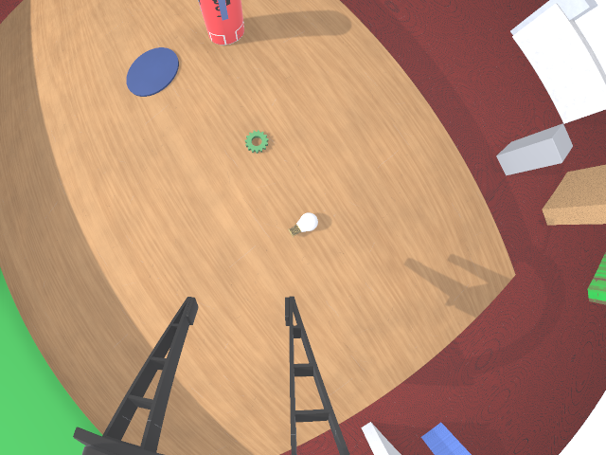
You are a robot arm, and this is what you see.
Query: Measure the straight-line distance from the gear at x=252, y=137 to the bulb at x=304, y=224.
(A) 23.1 cm
(B) 12.4 cm
Result: B
Query: Find the depth of the gear at x=252, y=137.
(A) 54.8 cm
(B) 18.6 cm
(C) 93.9 cm
(D) 31.9 cm
Result: D
Query: Are the camera and point x=458, y=5 separated by more than 300 cm?
(A) No
(B) Yes
Result: A
Query: How far from the camera would you say the can at x=222, y=20 is?
(A) 26.5 cm
(B) 12.8 cm
Result: A
Query: For this image, determine the depth of the bulb at x=304, y=224.
(A) 15.8 cm
(B) 31.3 cm
Result: B
Query: Tell me the distance from the viewpoint to point x=109, y=151.
(A) 30.5 cm
(B) 21.0 cm
Result: A
Query: Give me the depth of the coaster at x=152, y=72.
(A) 30.8 cm
(B) 66.1 cm
Result: A
Query: From point x=109, y=151, how far is the can at x=222, y=20?
(A) 49.2 cm
(B) 23.3 cm
Result: B
